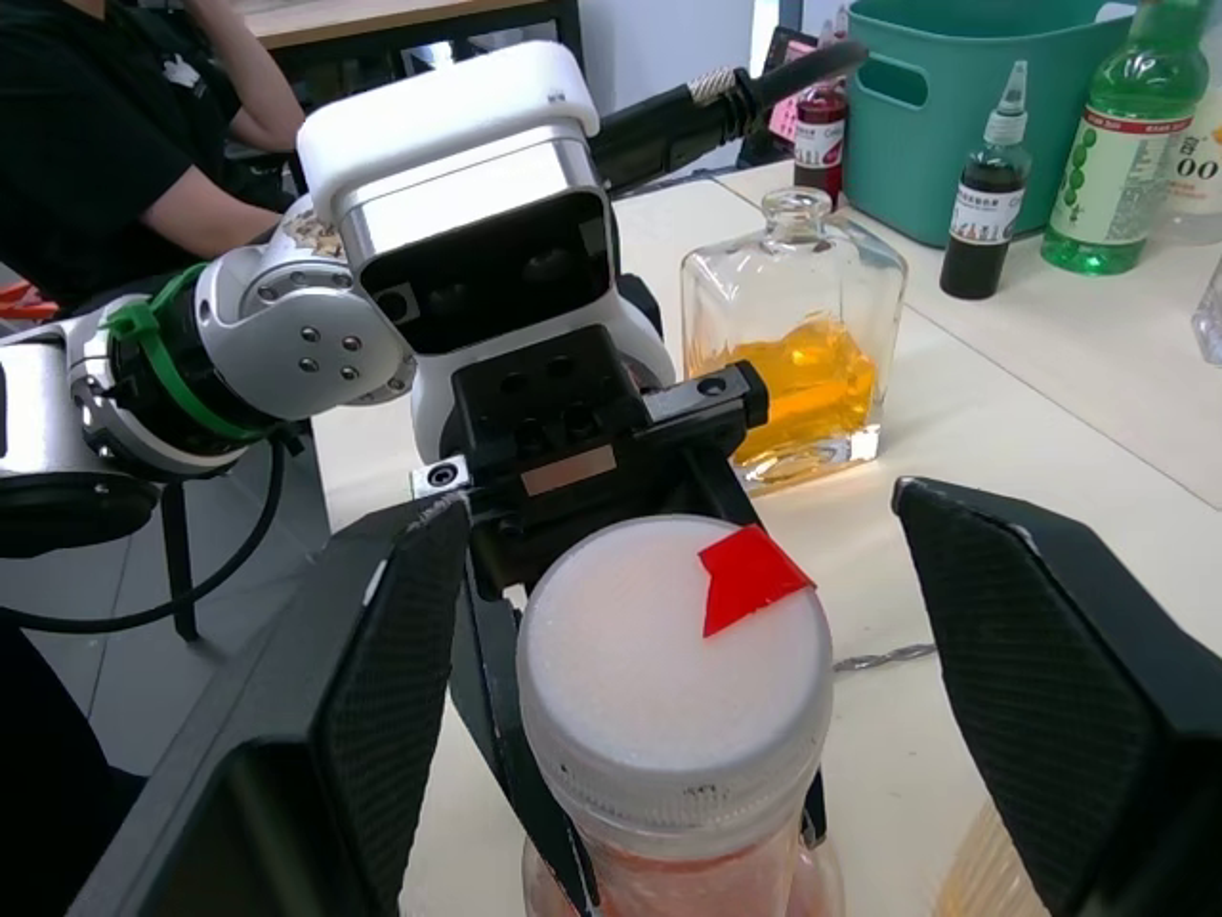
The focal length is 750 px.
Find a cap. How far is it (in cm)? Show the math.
Pixel: (674, 648)
Endpoints: (674, 516), (674, 858)
Size in the image = 858 − 516 = 342 px
Actual size ≈ 3.9 cm
Depth = focal length × actual size ÷ size in the image = 750 × 3.9 ÷ 342 = 8.6 cm
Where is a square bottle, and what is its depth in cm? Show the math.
Pixel: (799, 365)
Endpoints: (790, 187), (803, 479)
Size in the image = √((803 − 790)² + (479 − 187)²) = 292 px
Actual size ≈ 14.3 cm
Depth = focal length × actual size ÷ size in the image = 750 × 14.3 ÷ 292 = 36.7 cm
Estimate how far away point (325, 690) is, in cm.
6.1
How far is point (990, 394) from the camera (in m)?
0.430
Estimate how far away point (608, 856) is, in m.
0.088
